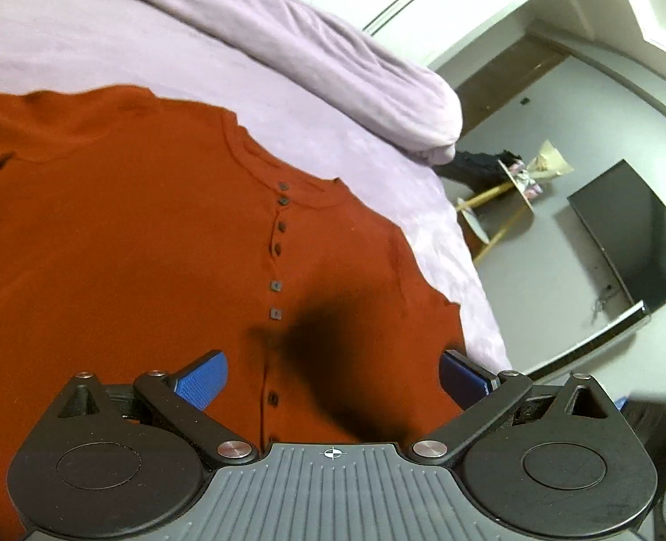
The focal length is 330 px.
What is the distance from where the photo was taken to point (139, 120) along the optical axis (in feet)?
0.824

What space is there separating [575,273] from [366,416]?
1.952m

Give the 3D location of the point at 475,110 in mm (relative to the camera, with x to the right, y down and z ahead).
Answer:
(1397, -1572, 2784)

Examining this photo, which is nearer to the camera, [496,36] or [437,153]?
[437,153]

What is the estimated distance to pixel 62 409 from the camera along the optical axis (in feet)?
0.204

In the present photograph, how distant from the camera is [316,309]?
0.297 metres

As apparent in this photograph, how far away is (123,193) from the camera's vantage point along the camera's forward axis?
20.9 cm

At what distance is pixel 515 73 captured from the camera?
250.1 centimetres

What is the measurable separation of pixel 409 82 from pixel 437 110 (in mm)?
111

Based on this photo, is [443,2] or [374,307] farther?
[443,2]

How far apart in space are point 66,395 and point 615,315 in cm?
206.0

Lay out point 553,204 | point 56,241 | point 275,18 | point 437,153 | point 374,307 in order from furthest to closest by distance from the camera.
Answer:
point 553,204 > point 437,153 > point 275,18 > point 374,307 > point 56,241

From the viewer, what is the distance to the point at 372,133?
0.759 metres

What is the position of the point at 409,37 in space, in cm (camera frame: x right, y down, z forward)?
(46.8, -143.2, 163.7)

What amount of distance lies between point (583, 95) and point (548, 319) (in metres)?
1.893

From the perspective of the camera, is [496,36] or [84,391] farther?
[496,36]

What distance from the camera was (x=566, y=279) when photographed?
5.376 feet

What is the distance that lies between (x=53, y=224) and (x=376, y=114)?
71.0 centimetres

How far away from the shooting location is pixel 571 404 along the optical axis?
0.231ft

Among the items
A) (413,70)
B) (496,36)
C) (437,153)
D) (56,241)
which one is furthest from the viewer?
(496,36)

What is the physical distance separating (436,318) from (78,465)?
1.457ft

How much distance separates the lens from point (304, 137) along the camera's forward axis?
0.489 m

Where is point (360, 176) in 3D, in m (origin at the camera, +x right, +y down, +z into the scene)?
(0.048, -0.160, 0.554)
